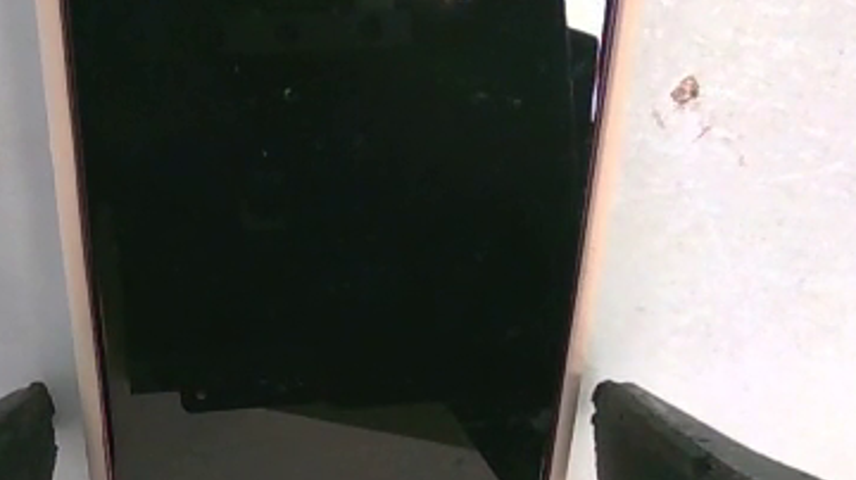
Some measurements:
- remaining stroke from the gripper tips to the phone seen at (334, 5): 23mm
